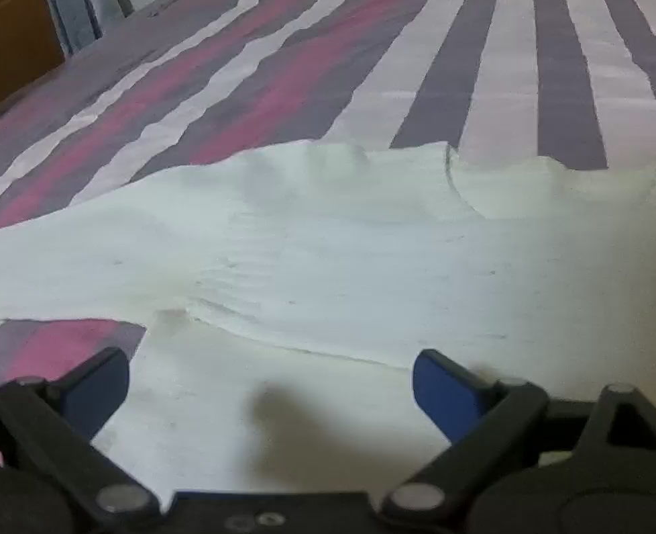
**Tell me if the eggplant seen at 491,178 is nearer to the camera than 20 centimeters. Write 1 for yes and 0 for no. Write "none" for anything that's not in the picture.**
none

**Is a striped bedsheet visible? Write 1 for yes and 0 for no.**
1

**I want to know how far the surface at 408,49 is from the camera. (Unit: centimetres) Roughly is fine. Just the number.**
50

**From the camera's point of view, is the white knitted sweater seen at 353,248 or the surface at 52,99 farther away? Write "none" for anything that's not in the picture.**
surface at 52,99

